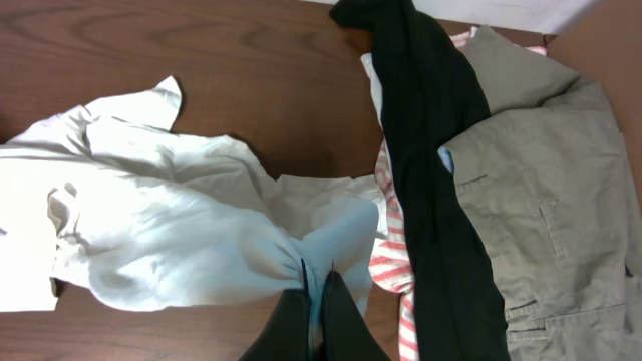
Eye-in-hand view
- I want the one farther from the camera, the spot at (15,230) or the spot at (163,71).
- the spot at (163,71)
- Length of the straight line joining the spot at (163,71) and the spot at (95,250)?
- 262 millimetres
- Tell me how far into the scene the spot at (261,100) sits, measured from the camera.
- 483 millimetres
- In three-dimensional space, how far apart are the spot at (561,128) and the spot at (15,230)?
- 698 millimetres
